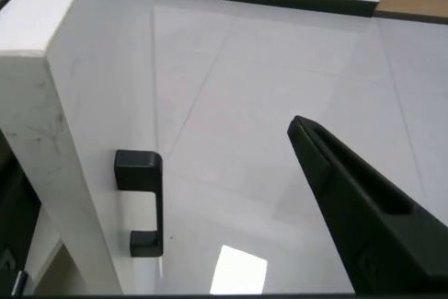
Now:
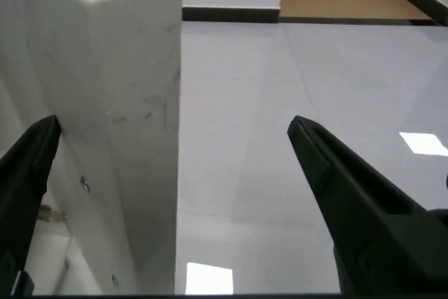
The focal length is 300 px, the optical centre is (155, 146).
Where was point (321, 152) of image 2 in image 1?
on the gripper
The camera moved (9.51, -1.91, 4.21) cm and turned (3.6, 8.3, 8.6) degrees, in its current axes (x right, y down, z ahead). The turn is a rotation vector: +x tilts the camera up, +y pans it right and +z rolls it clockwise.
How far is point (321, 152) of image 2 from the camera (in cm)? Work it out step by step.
Same point in image 1: it moves with the camera, so can't triangulate
Estimated depth ≈ 10.0 cm
